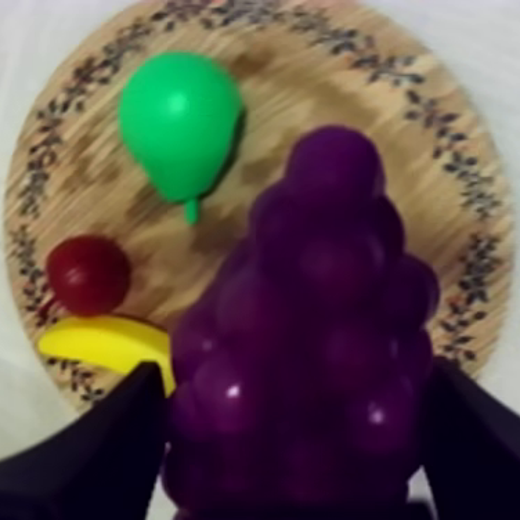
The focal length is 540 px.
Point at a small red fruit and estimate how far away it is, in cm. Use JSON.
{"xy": [89, 273], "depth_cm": 29.7}
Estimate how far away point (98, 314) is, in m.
0.314
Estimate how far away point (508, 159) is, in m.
0.281
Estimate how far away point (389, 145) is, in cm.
28.7
